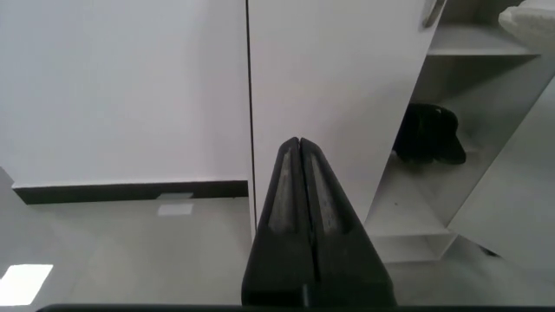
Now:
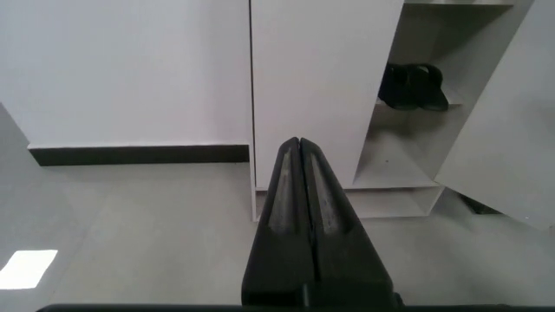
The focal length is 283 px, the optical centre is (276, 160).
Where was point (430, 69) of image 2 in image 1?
[443, 112]
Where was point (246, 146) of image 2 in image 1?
[245, 182]
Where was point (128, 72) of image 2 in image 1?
[117, 112]
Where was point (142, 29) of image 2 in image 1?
[130, 69]
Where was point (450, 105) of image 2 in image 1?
[467, 153]
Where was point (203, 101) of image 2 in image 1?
[198, 139]
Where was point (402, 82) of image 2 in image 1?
[415, 127]
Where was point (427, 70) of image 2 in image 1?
[441, 113]
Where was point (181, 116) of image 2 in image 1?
[176, 154]
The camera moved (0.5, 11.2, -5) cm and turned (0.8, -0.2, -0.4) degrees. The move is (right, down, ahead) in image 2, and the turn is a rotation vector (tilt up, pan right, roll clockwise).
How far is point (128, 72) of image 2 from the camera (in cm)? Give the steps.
Match in image 1: (117, 112)
Lens distortion: small
Without the rotation = (117, 112) rotated by (-0.8, 0.2, 0.4) degrees = (119, 115)
Parallax in y = 115 - 72 = 43 px
Pixels from centre = 115 - 160 = -45 px
Depth = (focal length * move down - pixels from centre * move ahead) / parallax = (283 * 11.2 - (-45) * (-5)) / 43 = (3169.6 - 225) / 43 = 2944.6 / 43 = 68.5 cm
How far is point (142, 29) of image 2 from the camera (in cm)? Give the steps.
Match in image 1: (130, 69)
Lens distortion: small
Without the rotation = (130, 69) rotated by (-0.8, 0.2, 0.4) degrees = (133, 72)
Parallax in y = 72 - 29 = 43 px
Pixels from centre = 72 - 160 = -88 px
Depth = (focal length * move down - pixels from centre * move ahead) / parallax = (283 * 11.2 - (-88) * (-5)) / 43 = (3169.6 - 440) / 43 = 2729.6 / 43 = 63.5 cm
